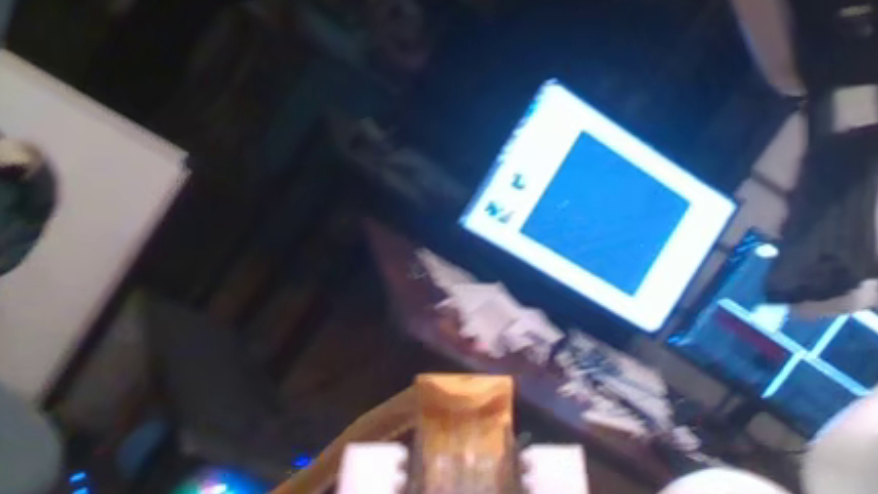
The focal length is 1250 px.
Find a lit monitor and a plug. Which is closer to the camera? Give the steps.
Lit monitor: pixel (595, 203), depth ≈ 224.8 cm
Plug: pixel (458, 476), depth ≈ 12.5 cm
Comparison: 12.5 < 224.8
Closer to the camera: plug
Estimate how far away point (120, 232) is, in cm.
206.8
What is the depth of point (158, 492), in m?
1.698
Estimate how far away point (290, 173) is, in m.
2.652
